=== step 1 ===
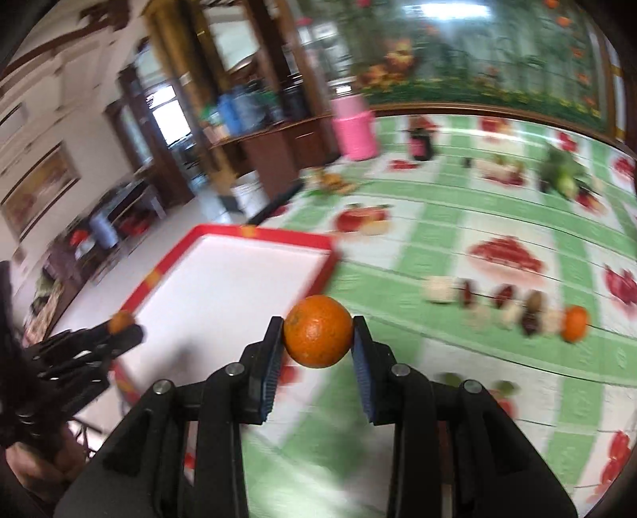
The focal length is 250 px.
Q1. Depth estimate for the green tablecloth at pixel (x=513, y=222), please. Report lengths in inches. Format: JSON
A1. {"result_in": 9}

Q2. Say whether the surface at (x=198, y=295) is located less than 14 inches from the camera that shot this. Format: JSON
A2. {"result": true}

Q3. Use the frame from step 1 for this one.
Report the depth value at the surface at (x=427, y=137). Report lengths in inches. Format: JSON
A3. {"result_in": 15}

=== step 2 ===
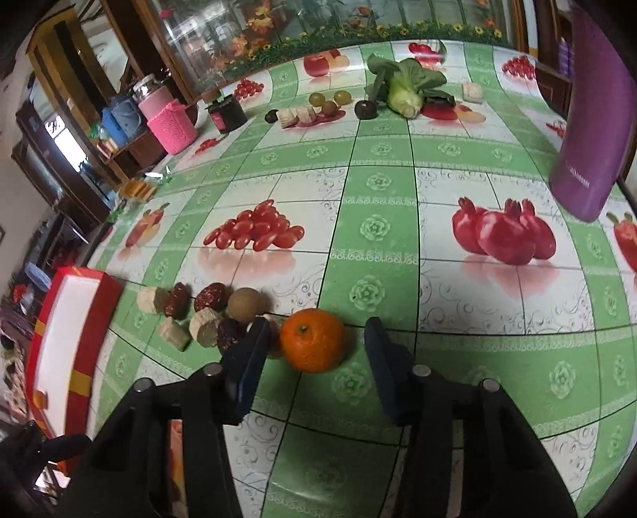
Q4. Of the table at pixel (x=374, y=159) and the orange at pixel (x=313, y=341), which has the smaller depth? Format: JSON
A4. {"result": "orange"}

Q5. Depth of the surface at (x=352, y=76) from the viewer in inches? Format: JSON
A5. {"result_in": 14}

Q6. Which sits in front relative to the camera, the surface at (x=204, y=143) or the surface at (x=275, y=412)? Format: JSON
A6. {"result": "surface at (x=275, y=412)"}

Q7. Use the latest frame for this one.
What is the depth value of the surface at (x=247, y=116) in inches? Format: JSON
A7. {"result_in": 16}

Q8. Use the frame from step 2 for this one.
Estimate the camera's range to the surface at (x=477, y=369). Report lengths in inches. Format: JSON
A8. {"result_in": 4}

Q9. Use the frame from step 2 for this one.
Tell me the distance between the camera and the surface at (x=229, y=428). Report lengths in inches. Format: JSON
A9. {"result_in": 4}

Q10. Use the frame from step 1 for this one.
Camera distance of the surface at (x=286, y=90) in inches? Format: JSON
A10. {"result_in": 47}

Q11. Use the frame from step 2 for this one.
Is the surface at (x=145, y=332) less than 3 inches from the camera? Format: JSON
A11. {"result": false}

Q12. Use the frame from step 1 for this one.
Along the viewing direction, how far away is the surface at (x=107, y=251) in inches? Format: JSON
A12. {"result_in": 109}

